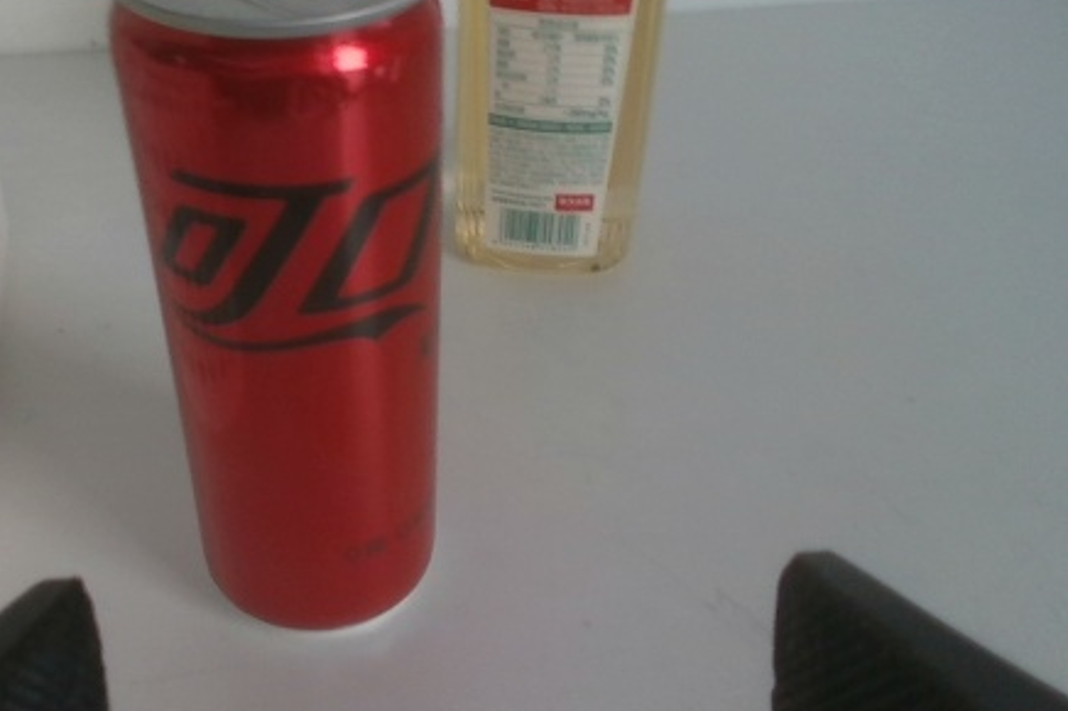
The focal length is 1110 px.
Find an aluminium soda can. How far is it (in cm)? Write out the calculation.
Position in the image: (304, 292)
Edges: (155, 277), (439, 277)
Apparent size = 439 - 155 = 284 px
Physical size: about 5.2 cm
Depth = focal length * physical size / apparent size = 1110 * 5.2 / 284 = 20.3 cm
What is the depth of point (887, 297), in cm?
36.4
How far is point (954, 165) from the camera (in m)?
0.432
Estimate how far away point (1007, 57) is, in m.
0.511
